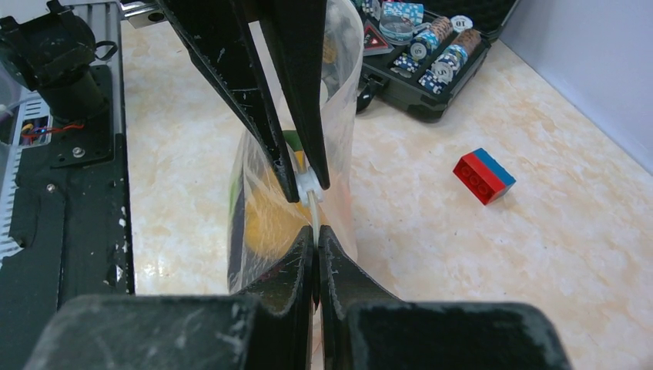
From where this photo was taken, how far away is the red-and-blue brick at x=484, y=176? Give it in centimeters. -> 42.0 cm
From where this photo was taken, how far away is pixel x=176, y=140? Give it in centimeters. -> 45.6 cm
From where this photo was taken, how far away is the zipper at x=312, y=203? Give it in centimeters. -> 13.2 cm
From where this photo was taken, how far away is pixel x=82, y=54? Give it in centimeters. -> 38.4 cm
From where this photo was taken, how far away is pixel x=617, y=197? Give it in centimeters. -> 45.9 cm
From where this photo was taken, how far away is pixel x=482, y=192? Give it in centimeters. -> 42.8 cm
